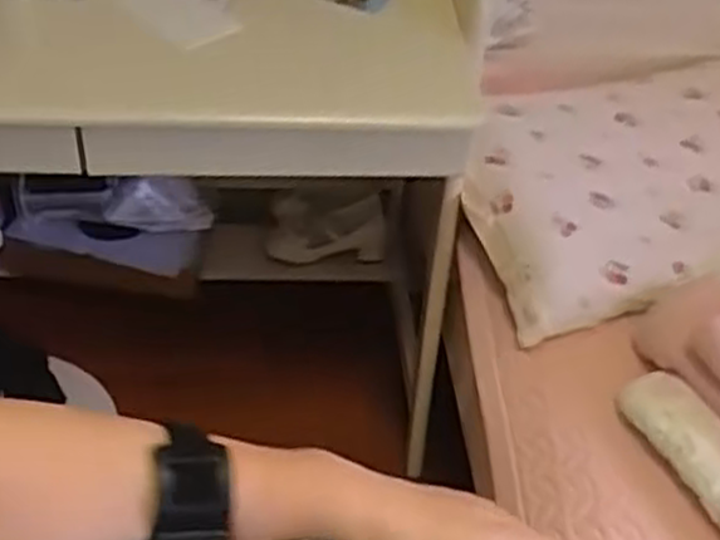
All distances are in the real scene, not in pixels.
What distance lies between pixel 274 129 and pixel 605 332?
48.3cm

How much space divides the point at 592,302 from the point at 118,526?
906mm

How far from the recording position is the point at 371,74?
1312 mm

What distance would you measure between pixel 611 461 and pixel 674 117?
1.877 feet

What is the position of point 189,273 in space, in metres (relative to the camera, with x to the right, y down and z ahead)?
(-0.306, 0.006, 1.657)

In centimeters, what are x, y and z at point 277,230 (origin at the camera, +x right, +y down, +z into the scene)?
(-14.9, -6.9, 166.7)

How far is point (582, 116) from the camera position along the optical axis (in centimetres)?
138.2

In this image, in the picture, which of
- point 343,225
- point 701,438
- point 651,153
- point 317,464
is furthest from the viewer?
point 343,225

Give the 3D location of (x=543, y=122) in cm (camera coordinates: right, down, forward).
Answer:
(25.3, -20.3, 135.9)

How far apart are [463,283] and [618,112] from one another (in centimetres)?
34.4

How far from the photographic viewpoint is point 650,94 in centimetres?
143.9

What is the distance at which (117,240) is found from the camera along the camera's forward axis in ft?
5.25

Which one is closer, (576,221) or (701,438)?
(701,438)

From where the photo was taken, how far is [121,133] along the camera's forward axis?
1044 millimetres

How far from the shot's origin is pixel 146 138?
1051mm

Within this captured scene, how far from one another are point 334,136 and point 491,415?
396 mm

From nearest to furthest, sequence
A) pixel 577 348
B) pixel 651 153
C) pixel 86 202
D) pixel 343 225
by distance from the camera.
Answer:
pixel 577 348, pixel 651 153, pixel 86 202, pixel 343 225

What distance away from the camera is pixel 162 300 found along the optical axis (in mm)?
1660

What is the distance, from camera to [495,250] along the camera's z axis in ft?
4.15

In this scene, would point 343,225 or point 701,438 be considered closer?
point 701,438

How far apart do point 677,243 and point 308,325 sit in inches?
27.40

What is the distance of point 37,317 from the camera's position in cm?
163.3

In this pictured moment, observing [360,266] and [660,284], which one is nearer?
[660,284]
